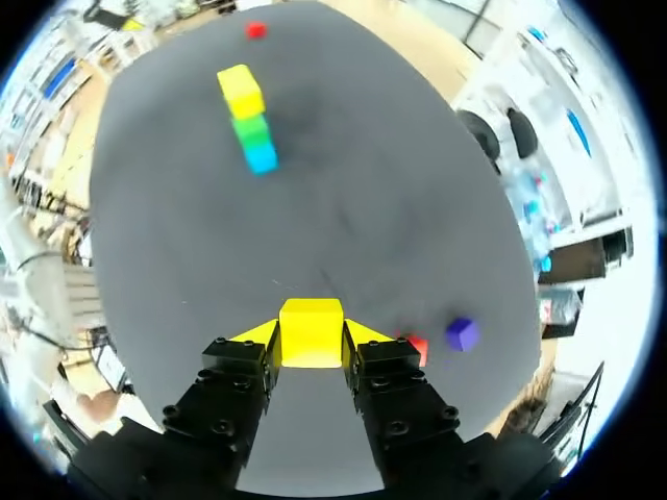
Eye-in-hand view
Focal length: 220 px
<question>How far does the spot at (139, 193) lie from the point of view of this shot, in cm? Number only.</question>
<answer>23.5</answer>
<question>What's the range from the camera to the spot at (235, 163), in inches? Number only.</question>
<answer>9.8</answer>
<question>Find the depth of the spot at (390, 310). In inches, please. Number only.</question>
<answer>9.1</answer>
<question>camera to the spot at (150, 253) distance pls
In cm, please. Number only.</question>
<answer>22.4</answer>
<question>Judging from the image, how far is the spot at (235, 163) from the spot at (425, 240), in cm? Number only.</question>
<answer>25.4</answer>
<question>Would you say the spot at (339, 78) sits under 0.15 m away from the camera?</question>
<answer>No.</answer>
